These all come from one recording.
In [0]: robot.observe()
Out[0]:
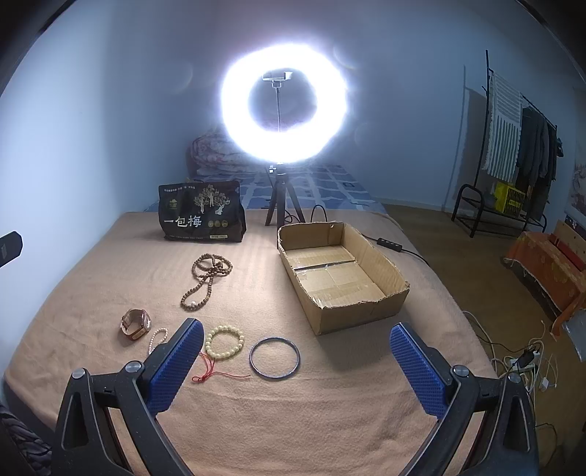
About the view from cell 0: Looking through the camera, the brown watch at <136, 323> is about 313 millimetres away.
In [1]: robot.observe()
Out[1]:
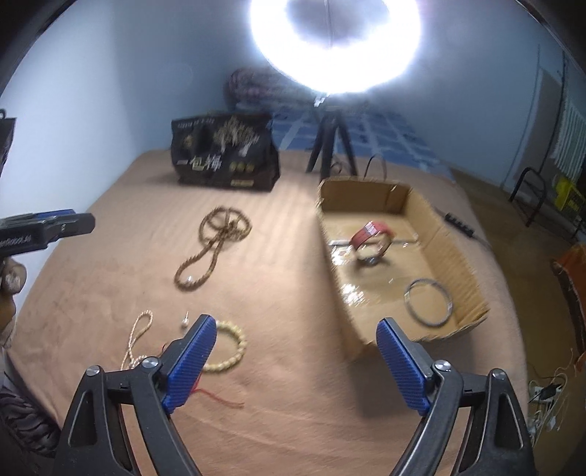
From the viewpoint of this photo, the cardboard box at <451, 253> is 256 millimetres away.
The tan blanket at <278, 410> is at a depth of 181 millimetres.
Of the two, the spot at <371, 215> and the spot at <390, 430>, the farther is the spot at <371, 215>.
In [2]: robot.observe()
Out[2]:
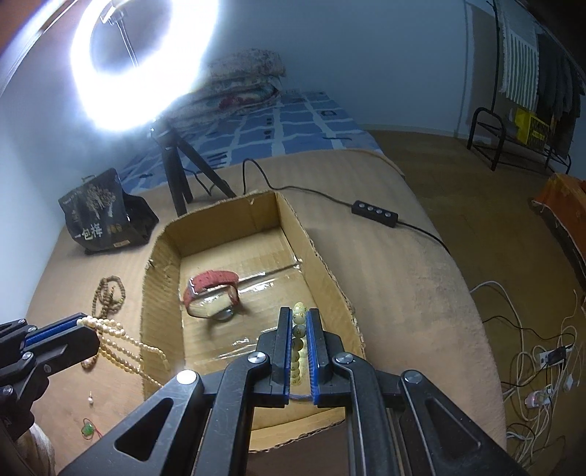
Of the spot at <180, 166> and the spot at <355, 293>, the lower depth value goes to the spot at <355, 293>.
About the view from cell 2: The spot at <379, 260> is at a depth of 265 millimetres.
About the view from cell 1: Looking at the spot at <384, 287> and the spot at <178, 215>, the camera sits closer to the spot at <384, 287>.
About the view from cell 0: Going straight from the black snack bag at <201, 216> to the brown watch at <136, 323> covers 317 millimetres.
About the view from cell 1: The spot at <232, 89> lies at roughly 903 millimetres from the camera.
